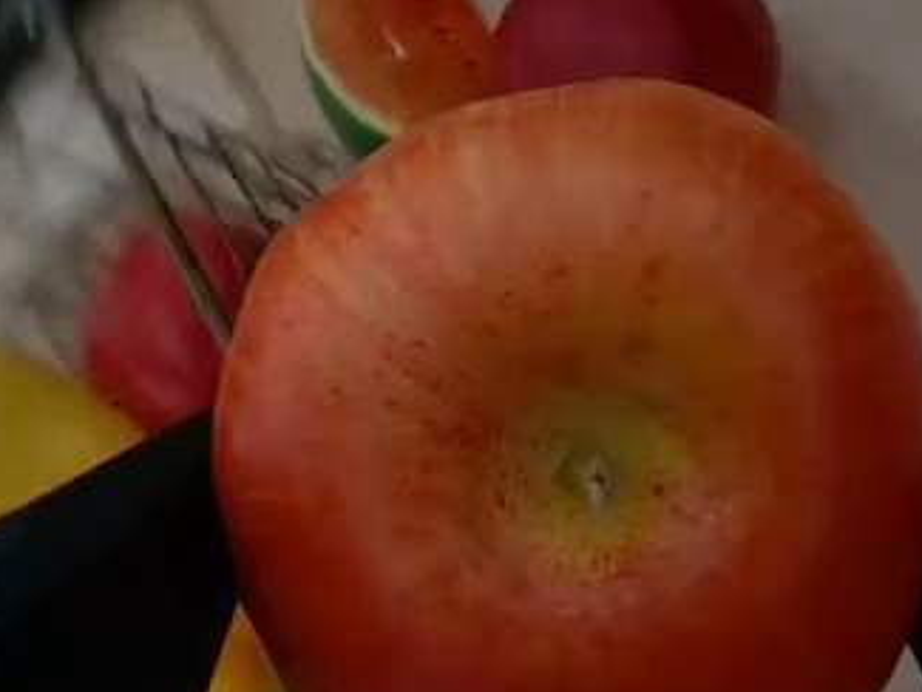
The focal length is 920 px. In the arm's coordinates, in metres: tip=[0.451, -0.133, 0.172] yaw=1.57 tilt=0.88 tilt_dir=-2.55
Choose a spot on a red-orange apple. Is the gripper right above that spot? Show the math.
Red-orange apple: pixel (585, 438)
Going straight down, the gripper lands at: (573, 449)
Offset right in the image ≈ 0.015 m
Offset up in the image ≈ -0.005 m
Image right, in the arm's axes = (cos(yaw), sin(yaw)) = (cos(1.57), sin(1.57)) = (0.001, 1.000)
Image up, in the arm's axes = (-sin(yaw), cos(yaw)) = (-1.000, 0.001)
Move = offset right × image right + offset up × image up = 0.015 × (0.001, 1.000) + (-0.005) × (-1.000, 0.001) = (0.005, 0.015) m
Goal = tip + move = (0.451, -0.133) + (0.005, 0.015) = (0.456, -0.118) m
Distance to move = √(0.005² + 0.015²) = 0.016 m
Lined up (within 0.02 m)? 0.016 < 0.02, so yes
